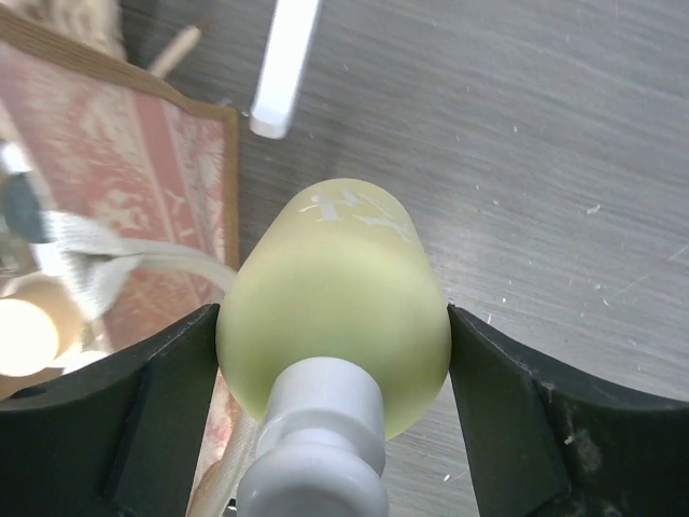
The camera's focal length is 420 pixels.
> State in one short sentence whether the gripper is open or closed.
The gripper is partly open, with its fingers on either side of an object.
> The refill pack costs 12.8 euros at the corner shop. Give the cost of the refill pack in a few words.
12.8 euros
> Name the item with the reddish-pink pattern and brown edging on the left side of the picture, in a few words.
a patterned fabric bag
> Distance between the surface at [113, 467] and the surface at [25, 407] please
2.6 cm
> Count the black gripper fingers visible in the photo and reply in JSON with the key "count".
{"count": 2}
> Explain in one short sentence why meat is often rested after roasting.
Resting lets the juices redistribute so the meat stays moist when it is cut.
